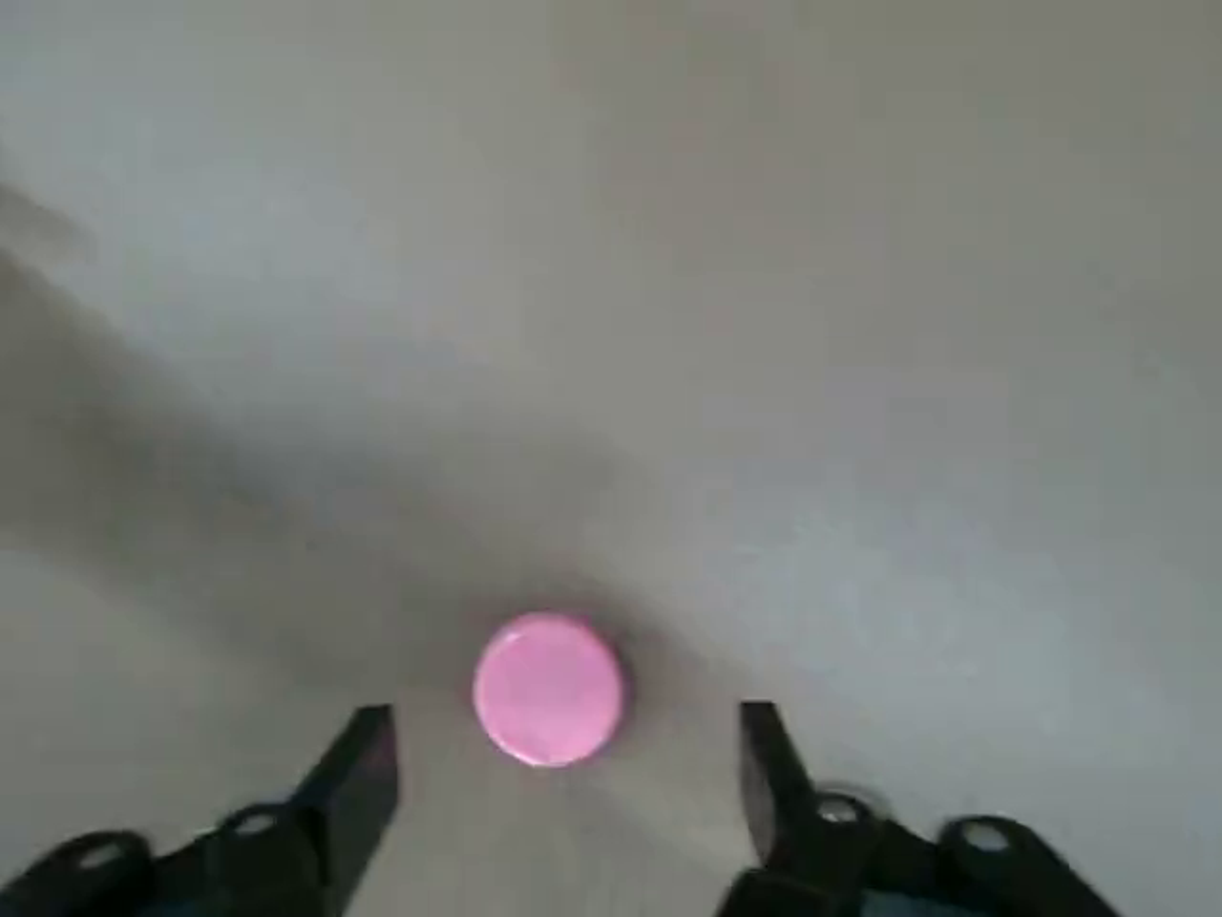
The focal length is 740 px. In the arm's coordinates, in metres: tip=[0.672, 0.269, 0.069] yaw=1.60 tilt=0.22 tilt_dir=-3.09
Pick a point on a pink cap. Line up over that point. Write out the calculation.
Pink cap: pixel (550, 688)
Where the gripper would land: (585, 676)
Error right in the picture ≈ -0.009 m
Error up in the picture ≈ -0.004 m
Picture right, in the arm's axes = (cos(yaw), sin(yaw)) = (cos(1.60), sin(1.60)) = (-0.029, 1.000)
Picture up, in the arm's axes = (-sin(yaw), cos(yaw)) = (-1.000, -0.029)
Move = error right × picture right + error up × picture up = -0.009 × (-0.029, 1.000) + (-0.004) × (-1.000, -0.029) = (0.004, -0.009) m
Goal = tip + move = (0.672, 0.269) + (0.004, -0.009) = (0.676, 0.260) m
Distance to move = √(0.004² + (-0.009)²) = 0.010 m
Lined up to begin with (within 0.02 m)? 0.010 < 0.02, so yes
